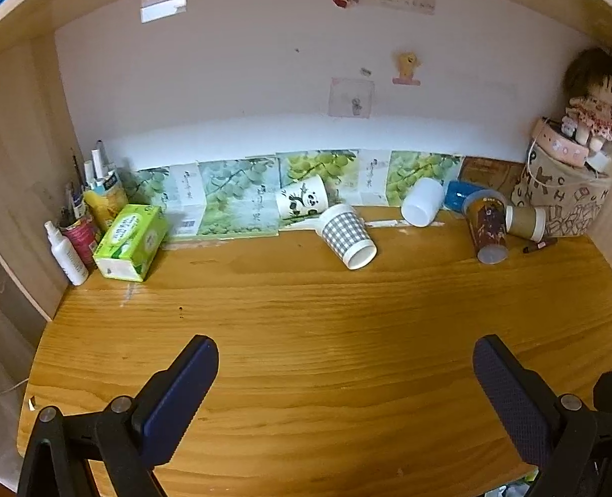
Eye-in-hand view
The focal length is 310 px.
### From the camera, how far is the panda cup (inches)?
21 in

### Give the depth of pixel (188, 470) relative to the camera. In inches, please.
10 in

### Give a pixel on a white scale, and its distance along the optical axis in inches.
I can't see the white scale here.

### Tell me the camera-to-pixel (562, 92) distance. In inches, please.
16 in

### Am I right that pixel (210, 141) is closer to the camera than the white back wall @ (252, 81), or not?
No

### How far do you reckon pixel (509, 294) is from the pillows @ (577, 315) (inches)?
I can't see the pillows here.

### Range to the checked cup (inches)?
17 in

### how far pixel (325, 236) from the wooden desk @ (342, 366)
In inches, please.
8 in

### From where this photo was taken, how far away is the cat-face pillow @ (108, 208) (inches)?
This photo doesn't show any cat-face pillow.

